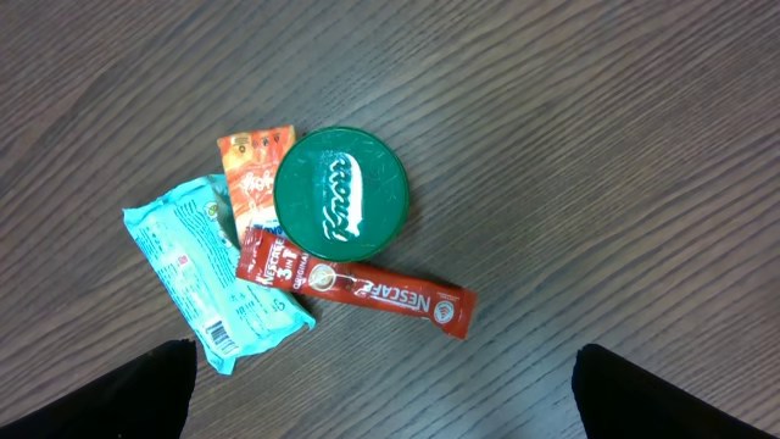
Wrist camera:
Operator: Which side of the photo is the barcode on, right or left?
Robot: Left.
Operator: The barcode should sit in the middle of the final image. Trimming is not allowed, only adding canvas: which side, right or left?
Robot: Left.
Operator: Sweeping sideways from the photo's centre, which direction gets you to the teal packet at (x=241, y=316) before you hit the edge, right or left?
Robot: Left.
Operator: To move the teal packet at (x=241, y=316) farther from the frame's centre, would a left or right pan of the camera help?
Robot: Right.
